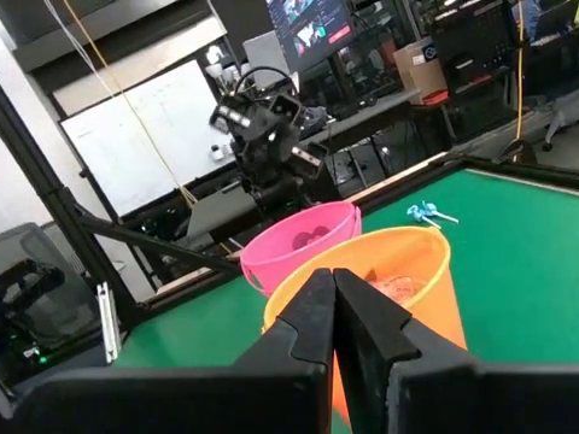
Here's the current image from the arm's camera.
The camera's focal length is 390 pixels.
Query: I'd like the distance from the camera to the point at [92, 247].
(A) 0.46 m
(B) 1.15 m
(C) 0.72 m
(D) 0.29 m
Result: C
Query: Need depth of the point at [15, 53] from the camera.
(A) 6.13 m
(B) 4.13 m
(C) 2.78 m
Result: C
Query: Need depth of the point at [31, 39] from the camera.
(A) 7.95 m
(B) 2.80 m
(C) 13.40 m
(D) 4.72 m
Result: B
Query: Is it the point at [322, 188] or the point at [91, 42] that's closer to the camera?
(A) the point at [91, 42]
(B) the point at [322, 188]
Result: B
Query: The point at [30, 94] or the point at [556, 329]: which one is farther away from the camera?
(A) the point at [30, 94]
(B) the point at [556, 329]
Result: A
